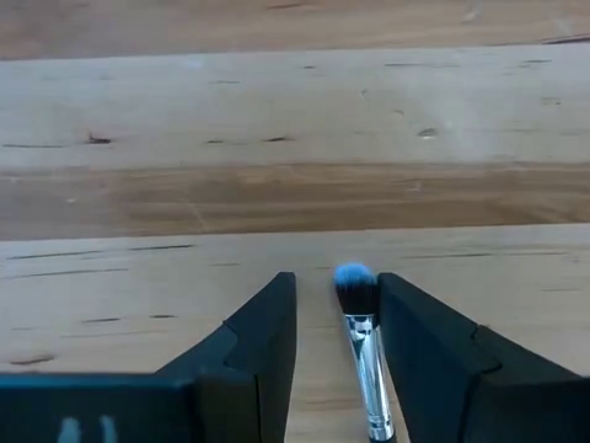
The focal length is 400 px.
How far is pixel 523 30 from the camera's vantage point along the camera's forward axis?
85 mm

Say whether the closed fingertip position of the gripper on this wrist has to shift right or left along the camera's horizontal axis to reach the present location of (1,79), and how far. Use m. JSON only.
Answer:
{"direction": "left", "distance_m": 0.082}

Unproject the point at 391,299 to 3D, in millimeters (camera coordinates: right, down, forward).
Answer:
(23, 18, 92)

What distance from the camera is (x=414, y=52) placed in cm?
8.7

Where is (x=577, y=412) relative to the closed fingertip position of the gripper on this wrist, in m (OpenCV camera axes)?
(0.015, 0.000, -0.069)

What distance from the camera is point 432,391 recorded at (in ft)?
0.238

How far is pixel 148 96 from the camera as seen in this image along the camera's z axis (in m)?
0.093

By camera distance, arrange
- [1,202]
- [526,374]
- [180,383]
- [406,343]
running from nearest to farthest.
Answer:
1. [180,383]
2. [526,374]
3. [406,343]
4. [1,202]

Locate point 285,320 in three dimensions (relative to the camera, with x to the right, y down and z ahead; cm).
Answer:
(-0.2, 2.0, 7.9)

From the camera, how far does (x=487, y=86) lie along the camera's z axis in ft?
0.290

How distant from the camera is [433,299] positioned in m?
0.086

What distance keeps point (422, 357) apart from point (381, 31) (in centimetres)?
6.9

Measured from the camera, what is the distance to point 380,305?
0.336 ft

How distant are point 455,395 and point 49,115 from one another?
0.346 ft

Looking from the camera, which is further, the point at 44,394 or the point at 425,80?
the point at 425,80

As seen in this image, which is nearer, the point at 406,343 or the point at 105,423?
the point at 105,423

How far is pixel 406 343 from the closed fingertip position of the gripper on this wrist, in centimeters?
2.8

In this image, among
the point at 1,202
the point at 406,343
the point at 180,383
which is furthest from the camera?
the point at 1,202

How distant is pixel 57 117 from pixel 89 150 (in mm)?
10

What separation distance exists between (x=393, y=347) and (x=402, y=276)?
2.0cm

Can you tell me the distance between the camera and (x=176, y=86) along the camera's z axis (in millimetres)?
93

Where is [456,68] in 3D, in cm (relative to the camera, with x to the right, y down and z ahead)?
(3.6, -3.4, 8.8)

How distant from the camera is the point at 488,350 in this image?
0.065m

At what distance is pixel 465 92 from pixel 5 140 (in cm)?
11.0

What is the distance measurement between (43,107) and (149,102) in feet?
0.084

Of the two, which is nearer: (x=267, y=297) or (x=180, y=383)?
(x=180, y=383)
